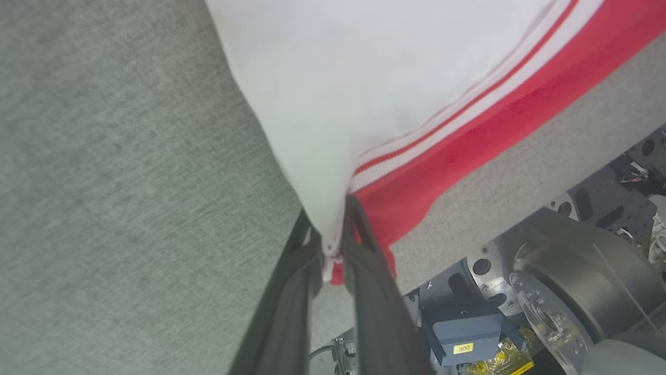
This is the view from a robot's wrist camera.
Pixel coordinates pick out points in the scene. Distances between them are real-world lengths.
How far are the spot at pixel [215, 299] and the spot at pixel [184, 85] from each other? approx. 0.086 meters
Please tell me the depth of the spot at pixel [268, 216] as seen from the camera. approx. 0.115 meters
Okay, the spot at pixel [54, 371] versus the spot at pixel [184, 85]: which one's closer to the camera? the spot at pixel [184, 85]
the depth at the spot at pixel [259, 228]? approx. 0.117 meters
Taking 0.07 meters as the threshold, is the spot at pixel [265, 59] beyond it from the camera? yep
